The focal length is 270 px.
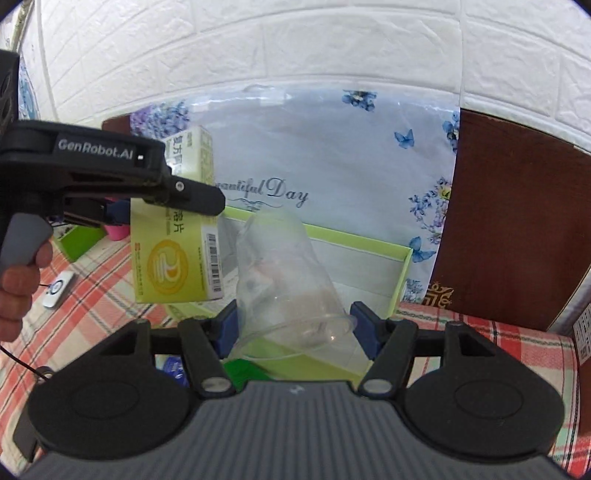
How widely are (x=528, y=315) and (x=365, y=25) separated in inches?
15.52

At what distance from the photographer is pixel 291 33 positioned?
22.0cm

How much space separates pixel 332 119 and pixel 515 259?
0.251 metres

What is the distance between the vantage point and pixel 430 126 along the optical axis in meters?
0.204

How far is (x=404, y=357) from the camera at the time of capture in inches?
2.73

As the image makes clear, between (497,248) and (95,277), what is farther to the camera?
(95,277)

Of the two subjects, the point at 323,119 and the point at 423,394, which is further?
the point at 323,119

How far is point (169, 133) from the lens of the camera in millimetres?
349

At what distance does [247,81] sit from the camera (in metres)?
0.274

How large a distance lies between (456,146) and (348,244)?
15.8 centimetres

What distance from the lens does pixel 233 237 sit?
400 millimetres

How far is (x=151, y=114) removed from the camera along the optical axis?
34.2 cm

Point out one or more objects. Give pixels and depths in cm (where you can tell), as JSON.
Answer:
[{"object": "small white gadget", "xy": [57, 284]}, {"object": "clear plastic cup", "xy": [284, 273]}, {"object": "plaid cloth", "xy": [508, 342], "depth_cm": 25.2}, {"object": "medicine box", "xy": [174, 258]}, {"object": "green tray", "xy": [401, 277]}]

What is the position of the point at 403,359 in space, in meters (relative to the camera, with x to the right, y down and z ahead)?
(0.029, 0.032, 0.069)

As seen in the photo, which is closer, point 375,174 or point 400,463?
point 400,463

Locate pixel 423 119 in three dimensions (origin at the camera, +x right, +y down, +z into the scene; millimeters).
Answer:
(108, -109, 203)

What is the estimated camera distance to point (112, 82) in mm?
359

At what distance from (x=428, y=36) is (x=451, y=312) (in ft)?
1.031
